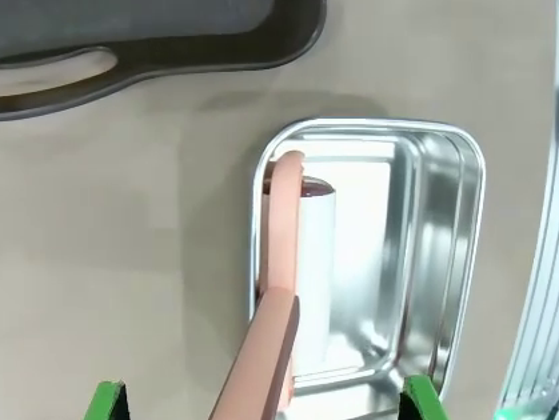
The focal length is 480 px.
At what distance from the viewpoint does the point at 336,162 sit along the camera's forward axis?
10.95 inches

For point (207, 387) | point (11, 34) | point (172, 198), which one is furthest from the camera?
point (207, 387)

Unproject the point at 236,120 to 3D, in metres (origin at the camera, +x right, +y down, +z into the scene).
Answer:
(-0.023, -0.048, 0.258)

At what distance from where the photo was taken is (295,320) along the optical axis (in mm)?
203

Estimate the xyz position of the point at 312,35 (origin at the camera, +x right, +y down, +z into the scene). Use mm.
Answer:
(17, -86, 229)

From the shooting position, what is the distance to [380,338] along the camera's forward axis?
12.50 inches

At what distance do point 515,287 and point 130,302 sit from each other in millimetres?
287

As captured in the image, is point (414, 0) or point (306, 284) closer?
point (306, 284)

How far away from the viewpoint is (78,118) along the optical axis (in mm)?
232

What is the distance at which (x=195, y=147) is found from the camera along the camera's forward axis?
254 mm

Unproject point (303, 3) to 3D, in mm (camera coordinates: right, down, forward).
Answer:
(13, -106, 233)

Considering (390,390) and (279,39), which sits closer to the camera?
(279,39)

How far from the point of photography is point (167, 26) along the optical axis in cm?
23.0

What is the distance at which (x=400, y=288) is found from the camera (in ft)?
1.01

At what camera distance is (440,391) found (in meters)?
0.28

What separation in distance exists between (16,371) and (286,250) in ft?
0.59

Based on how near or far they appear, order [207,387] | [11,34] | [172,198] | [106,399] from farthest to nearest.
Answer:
[207,387]
[172,198]
[11,34]
[106,399]

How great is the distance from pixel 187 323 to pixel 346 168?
0.426 feet

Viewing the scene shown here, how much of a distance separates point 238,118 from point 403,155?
0.338ft

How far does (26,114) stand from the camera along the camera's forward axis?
0.618ft

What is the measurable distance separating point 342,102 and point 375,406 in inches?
7.45

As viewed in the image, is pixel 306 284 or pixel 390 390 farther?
pixel 390 390

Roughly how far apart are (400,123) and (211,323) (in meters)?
0.16
